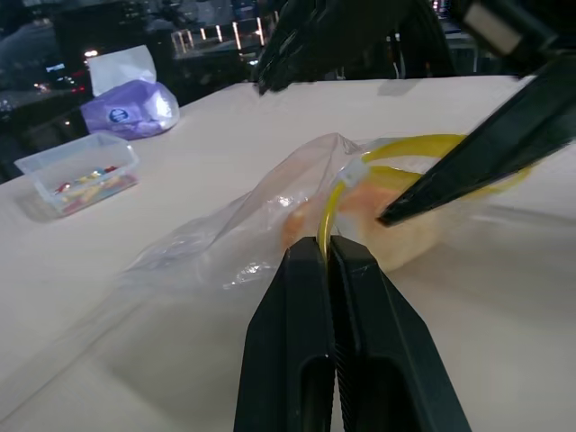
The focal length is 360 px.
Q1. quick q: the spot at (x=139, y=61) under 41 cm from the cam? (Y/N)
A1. N.

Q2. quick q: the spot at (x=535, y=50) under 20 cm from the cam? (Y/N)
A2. Y.

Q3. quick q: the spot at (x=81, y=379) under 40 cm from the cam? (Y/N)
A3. Y.

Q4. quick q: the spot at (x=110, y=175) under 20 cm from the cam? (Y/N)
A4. N.

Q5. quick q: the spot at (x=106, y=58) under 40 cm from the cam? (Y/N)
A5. N.

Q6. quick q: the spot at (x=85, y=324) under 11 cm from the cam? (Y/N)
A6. N.

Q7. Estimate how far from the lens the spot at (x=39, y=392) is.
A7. 17.8 cm.

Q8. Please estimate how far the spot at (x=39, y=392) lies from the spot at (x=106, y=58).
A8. 52.8 cm.

